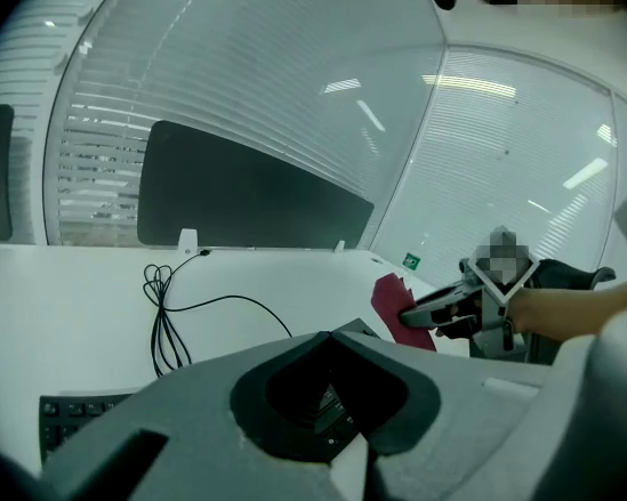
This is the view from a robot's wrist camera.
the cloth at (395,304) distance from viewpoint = 24.1 cm.
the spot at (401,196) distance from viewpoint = 88.7 cm.
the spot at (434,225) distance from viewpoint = 76.7 cm.
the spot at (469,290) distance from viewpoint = 15.7 cm.
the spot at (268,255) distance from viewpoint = 48.3 cm.
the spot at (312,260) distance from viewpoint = 55.2 cm.
